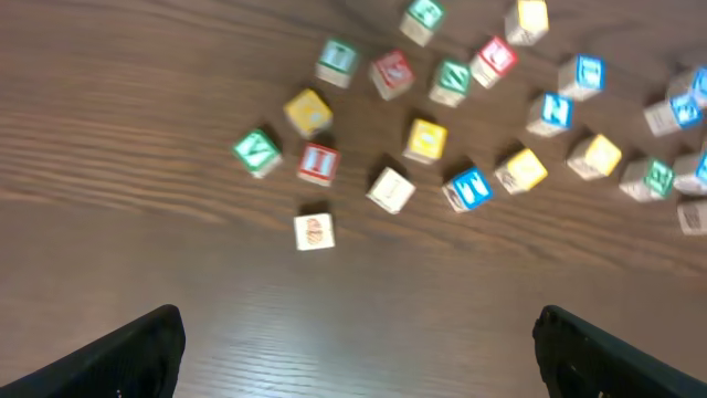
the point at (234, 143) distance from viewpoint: 35.1 centimeters
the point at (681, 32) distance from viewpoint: 41.7 centimeters
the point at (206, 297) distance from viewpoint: 33.1 centimeters
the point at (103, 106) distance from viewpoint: 34.3 centimeters
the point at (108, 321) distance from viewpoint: 32.1 centimeters
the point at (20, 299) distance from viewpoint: 31.6 centimeters
